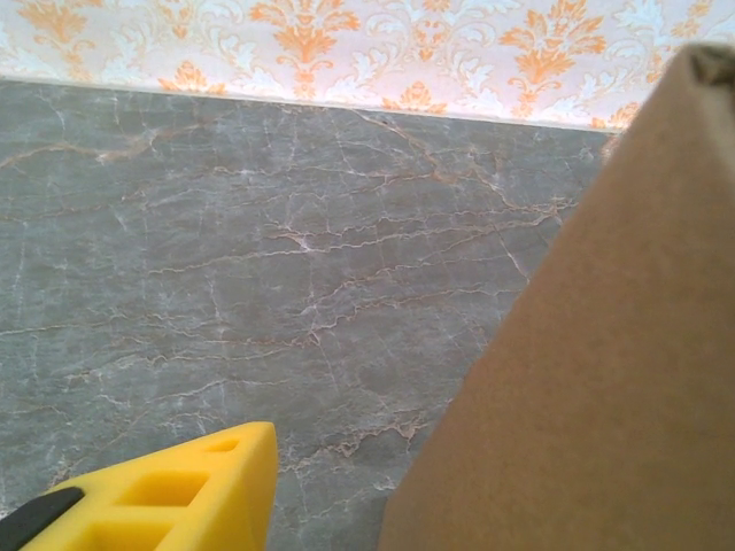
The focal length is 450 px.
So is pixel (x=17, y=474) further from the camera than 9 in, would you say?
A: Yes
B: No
B: No
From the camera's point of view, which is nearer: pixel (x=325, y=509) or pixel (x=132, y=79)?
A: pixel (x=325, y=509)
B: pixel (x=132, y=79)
A: pixel (x=325, y=509)
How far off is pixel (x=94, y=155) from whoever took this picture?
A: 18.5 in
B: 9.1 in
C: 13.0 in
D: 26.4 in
B: 9.1 in
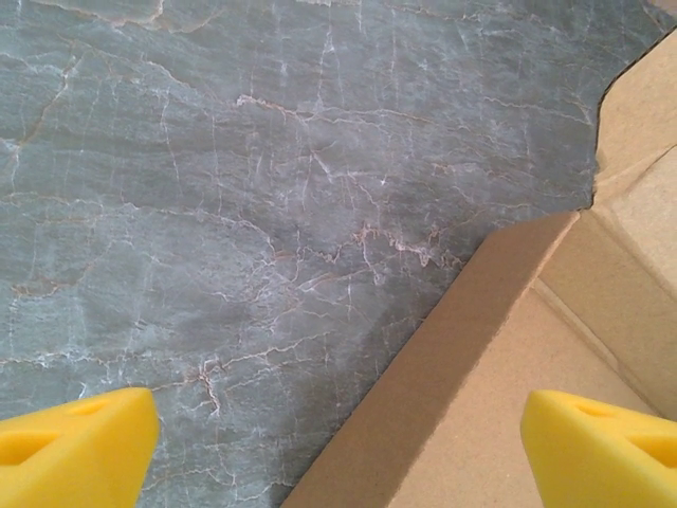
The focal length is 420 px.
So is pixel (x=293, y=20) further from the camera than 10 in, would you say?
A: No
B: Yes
A: No
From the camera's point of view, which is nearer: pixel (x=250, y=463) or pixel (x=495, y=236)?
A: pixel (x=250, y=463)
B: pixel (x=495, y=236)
A: pixel (x=250, y=463)
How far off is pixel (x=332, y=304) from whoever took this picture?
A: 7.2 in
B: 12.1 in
A: 7.2 in
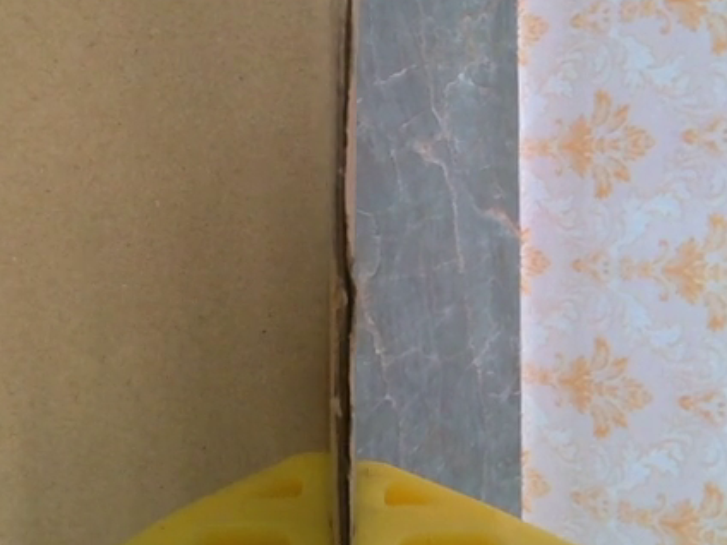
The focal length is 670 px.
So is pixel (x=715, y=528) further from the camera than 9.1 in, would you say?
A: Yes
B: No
A: Yes
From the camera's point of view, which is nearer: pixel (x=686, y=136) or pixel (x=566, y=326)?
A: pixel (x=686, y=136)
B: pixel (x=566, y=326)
A: pixel (x=686, y=136)
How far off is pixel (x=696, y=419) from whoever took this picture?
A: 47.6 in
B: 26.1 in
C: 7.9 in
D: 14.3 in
D: 14.3 in
